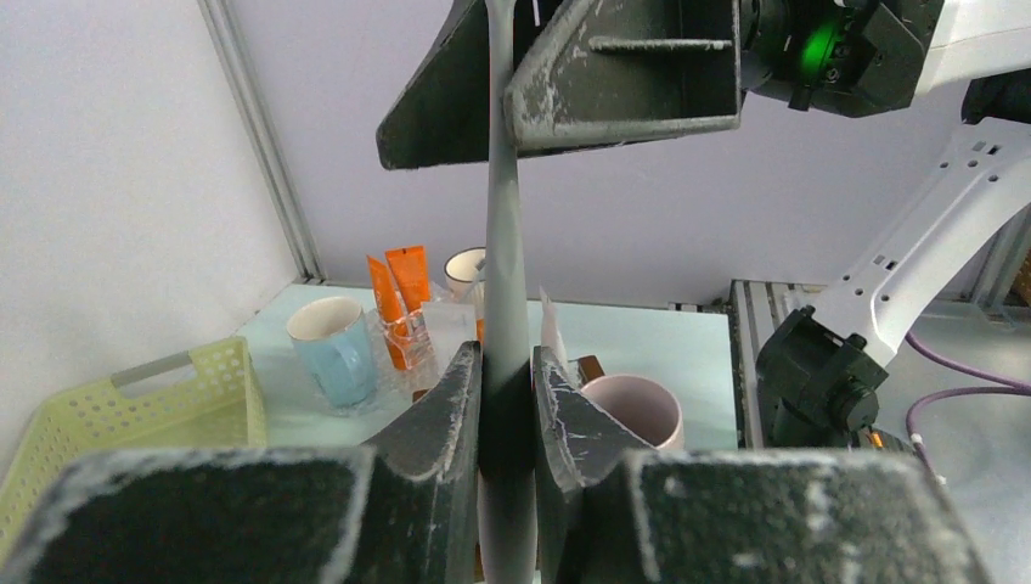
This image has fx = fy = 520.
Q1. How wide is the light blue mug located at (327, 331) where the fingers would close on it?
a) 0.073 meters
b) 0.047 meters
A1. a)

